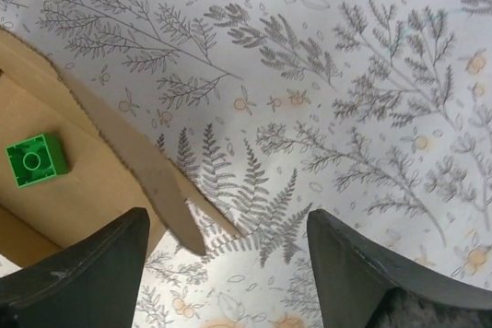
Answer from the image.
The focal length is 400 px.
**In the camera image, is the box near 2,99 up or down from the tiny green cube near 37,159?
Options: up | down**
up

**Which way must the tiny green cube near 37,159 move to be centred horizontally in the photo, right or left?
Options: right | left**
right

**is the robot's hand on the left or right of the box near 2,99 in this shot?
Options: right | left**
right

